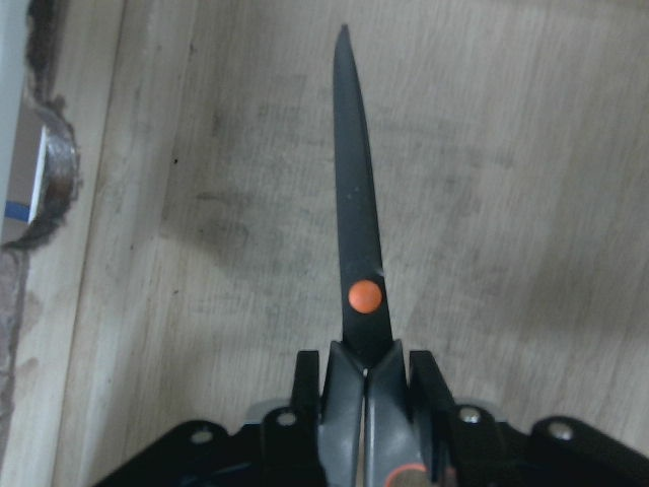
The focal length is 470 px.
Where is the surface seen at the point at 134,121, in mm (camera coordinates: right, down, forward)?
(-65, -41, 158)

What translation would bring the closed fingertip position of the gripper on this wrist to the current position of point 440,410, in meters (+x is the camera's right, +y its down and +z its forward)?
(0.017, -0.015, -0.039)

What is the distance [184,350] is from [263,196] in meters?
0.073

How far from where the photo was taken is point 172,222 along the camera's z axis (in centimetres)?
19.3

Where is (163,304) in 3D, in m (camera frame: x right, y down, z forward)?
(-0.069, 0.026, 0.197)

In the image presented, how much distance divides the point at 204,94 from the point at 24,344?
0.109 metres

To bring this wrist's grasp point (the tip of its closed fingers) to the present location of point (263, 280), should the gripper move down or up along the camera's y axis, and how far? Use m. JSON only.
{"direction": "up", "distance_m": 0.043}

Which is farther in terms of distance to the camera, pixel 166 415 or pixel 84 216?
pixel 166 415

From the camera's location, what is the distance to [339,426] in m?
0.148

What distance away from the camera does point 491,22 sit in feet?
0.595

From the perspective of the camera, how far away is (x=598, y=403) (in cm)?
19.6

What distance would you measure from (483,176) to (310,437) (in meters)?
0.125

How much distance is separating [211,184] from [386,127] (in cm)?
7.4

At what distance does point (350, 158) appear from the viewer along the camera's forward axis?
157mm

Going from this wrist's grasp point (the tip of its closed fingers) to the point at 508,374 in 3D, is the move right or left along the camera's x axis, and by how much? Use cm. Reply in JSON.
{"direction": "right", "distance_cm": 6.3}

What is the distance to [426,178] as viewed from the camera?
0.615 ft

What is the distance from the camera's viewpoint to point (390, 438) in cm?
14.9

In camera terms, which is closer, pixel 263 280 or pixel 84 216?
pixel 84 216

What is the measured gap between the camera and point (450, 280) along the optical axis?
0.628 ft

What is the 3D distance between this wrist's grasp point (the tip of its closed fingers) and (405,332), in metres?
0.044

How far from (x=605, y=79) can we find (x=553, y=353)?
0.111 m

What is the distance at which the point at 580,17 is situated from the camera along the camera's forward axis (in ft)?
0.590

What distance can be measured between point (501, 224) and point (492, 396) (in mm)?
72

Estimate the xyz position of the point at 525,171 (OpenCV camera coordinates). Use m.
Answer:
(0.078, -0.028, 0.186)
